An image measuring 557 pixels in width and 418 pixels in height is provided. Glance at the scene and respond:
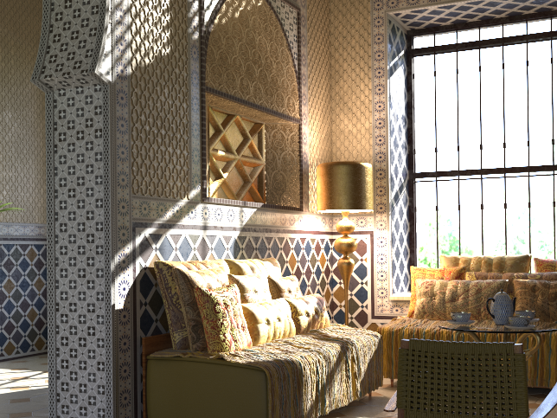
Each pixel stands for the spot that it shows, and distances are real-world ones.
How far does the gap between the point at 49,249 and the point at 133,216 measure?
78cm

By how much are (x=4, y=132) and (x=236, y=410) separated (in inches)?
304

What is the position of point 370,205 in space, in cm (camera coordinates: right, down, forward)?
(119, -4, 990)

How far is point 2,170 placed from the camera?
12.2 metres

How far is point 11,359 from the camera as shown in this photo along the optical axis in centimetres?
1213

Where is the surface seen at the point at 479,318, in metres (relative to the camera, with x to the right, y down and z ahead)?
(2.46, 1.34, 9.26)

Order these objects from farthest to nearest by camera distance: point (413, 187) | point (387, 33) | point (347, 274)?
point (413, 187) > point (387, 33) > point (347, 274)

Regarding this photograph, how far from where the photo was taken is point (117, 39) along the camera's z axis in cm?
672

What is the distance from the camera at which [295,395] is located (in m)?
6.55

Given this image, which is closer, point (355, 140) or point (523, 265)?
point (523, 265)

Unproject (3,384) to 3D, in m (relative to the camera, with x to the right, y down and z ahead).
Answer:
(-3.54, 2.26, 9.82)

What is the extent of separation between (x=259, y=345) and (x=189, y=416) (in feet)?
3.27

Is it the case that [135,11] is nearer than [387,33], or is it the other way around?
[135,11]

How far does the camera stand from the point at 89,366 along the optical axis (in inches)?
257

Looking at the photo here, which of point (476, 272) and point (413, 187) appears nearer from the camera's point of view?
point (476, 272)

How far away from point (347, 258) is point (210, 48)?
339 cm

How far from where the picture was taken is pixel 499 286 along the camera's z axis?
30.3 feet

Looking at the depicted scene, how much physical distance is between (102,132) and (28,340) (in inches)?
277

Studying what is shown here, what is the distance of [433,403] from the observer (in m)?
3.77

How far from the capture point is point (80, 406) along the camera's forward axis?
6562 mm

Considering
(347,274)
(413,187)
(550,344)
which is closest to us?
(550,344)

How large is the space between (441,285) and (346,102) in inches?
120

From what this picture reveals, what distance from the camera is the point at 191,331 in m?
6.76
